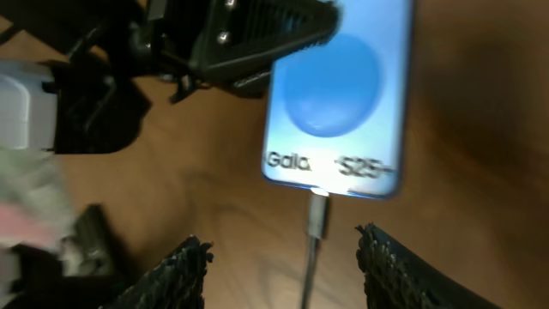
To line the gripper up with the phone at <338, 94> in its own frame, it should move 32 millimetres to the right and 41 millimetres up.
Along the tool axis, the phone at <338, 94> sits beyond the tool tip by 63 millimetres.
